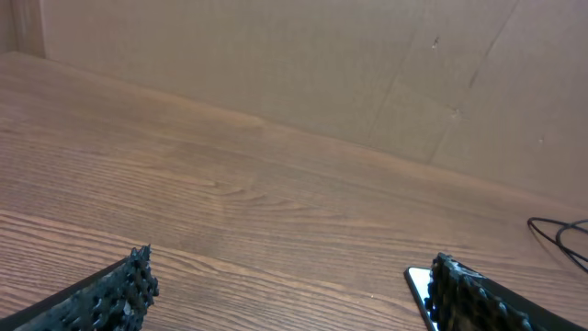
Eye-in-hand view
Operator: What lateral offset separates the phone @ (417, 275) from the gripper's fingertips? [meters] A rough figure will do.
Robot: right: 0.14
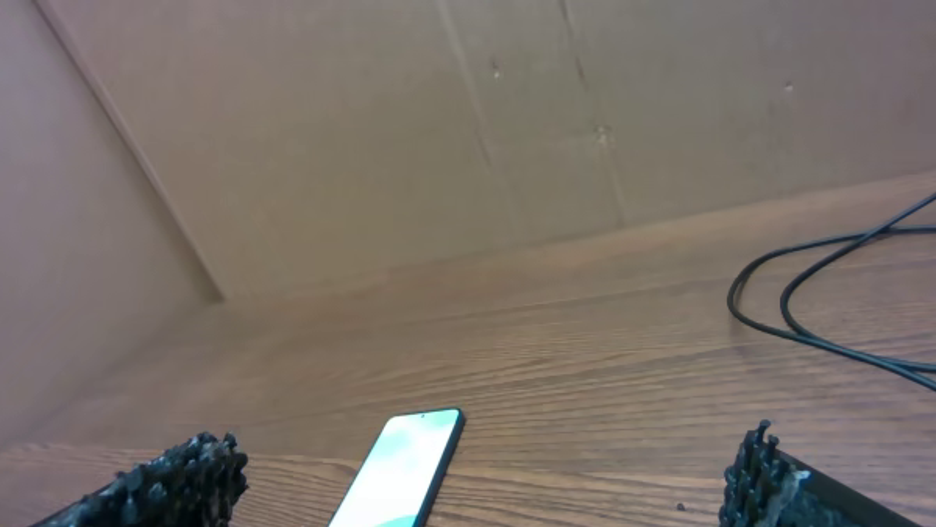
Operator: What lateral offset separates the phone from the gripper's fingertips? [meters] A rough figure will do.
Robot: left: 0.08
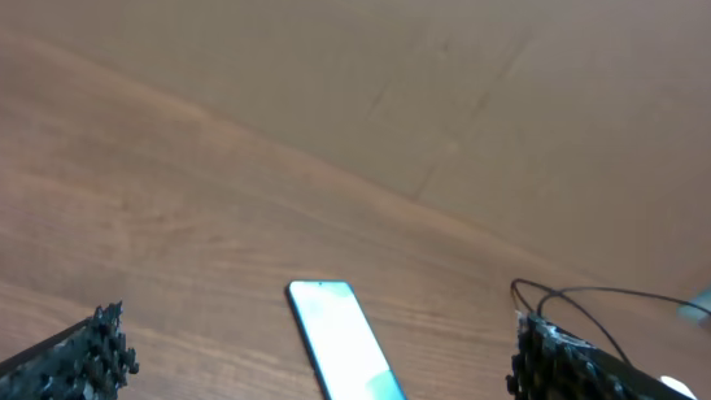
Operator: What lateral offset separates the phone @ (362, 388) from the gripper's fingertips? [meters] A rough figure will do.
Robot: right: 0.03
